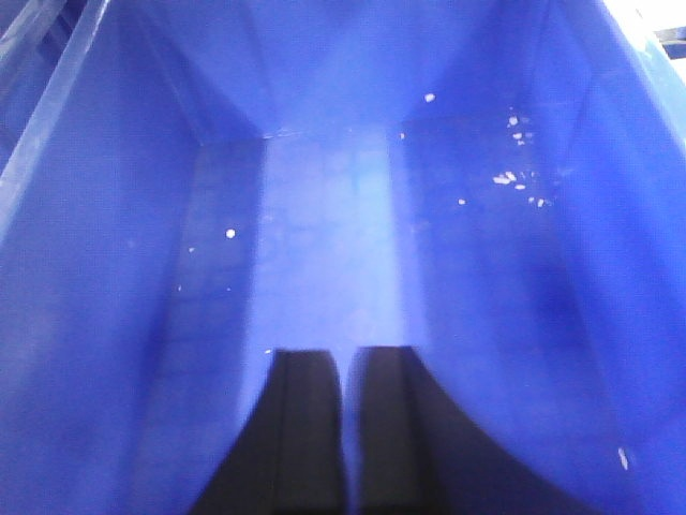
[request] Would the surface at x=517, y=403 be farther from the viewpoint than the surface at x=462, y=456? Answer yes or no.
[reply] Yes.
[request] What's the depth of the surface at x=46, y=202 in this frame, in m? Round it. Tell me briefly.
[reply] About 0.29 metres from the camera.
[request] What's the spatial distance between the surface at x=46, y=202 and the surface at x=76, y=101, in m? Round it. Tell me briefly.
[reply] 0.08 metres or so.
[request] Please estimate how far the surface at x=517, y=403 lies from the surface at x=462, y=456. In m, please. Round it. Tell me briefly.
[reply] Straight line: 0.29 metres.
